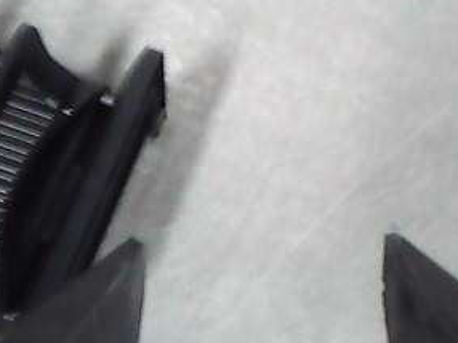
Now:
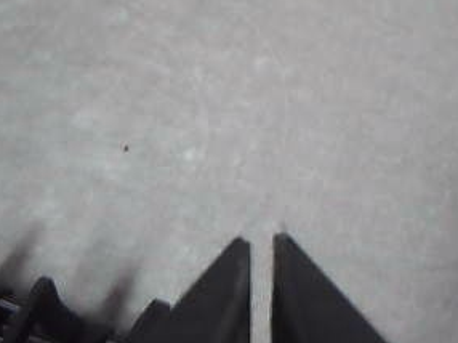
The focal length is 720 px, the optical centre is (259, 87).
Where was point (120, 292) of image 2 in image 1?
[115, 51]
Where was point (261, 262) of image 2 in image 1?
[262, 22]
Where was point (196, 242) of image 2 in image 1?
[192, 3]
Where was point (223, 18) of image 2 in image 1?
out of view
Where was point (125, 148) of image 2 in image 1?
out of view
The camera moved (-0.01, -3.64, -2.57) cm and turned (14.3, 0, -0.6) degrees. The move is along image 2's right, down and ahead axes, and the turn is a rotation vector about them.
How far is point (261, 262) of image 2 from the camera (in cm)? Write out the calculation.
Same point in image 1: (262, 22)
Lens distortion: small
Without the rotation = (262, 22) rotated by (-14.3, 0, 0.6) degrees = (262, 203)
Shift in y = 203 - 262 = -59 px
Pixels from centre = 203 - 87 = 116 px
Depth = (focal length × move down - pixels from centre × move ahead) / shift = (720 × (-3.64) - 116 × (-2.57)) / (-59) = (-2620.8 - (-298.12)) / (-59) = -2322.68 / (-59) = 39.4 cm
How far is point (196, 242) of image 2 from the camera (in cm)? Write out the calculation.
Same point in image 1: (192, 3)
Lens distortion: small
Without the rotation = (192, 3) rotated by (-14.3, 0, 0.6) degrees = (192, 183)
Shift in y = 183 - 242 = -59 px
Pixels from centre = 183 - 87 = 96 px
Depth = (focal length × move down - pixels from centre × move ahead) / shift = (720 × (-3.64) - 96 × (-2.57)) / (-59) = (-2620.8 - (-246.72)) / (-59) = -2374.08 / (-59) = 40.2 cm
